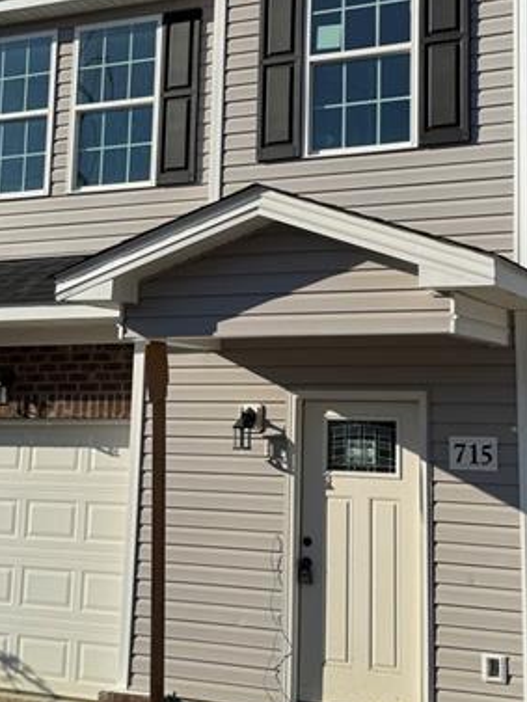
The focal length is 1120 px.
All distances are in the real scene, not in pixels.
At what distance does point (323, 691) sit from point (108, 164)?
15.0 feet

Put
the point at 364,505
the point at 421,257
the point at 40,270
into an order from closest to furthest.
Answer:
the point at 421,257 < the point at 364,505 < the point at 40,270

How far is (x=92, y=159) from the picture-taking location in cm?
959

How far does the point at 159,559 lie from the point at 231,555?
2.63ft

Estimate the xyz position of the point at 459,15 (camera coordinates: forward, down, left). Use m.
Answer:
(7.66, -2.35, -1.37)

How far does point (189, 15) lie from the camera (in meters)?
9.15

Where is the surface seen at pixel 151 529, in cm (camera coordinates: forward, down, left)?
(786, 122, 77)

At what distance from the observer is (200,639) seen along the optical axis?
8214 millimetres

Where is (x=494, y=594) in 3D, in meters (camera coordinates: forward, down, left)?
(7.27, 1.54, -1.47)

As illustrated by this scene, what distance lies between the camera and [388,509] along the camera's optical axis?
7758 mm

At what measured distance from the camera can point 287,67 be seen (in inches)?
324

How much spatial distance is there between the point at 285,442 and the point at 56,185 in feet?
10.8

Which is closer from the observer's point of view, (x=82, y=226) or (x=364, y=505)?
(x=364, y=505)

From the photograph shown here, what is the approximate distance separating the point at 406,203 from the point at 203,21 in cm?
265

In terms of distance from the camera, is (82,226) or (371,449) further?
(82,226)

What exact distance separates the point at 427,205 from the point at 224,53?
83.1 inches

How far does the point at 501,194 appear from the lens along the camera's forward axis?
746cm

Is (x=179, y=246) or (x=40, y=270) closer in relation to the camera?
(x=179, y=246)

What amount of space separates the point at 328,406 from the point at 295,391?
0.86ft

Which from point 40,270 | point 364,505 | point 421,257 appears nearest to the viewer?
point 421,257

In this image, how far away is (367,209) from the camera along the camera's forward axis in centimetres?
785

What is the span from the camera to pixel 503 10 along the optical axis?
296 inches

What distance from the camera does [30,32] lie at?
9.92 m
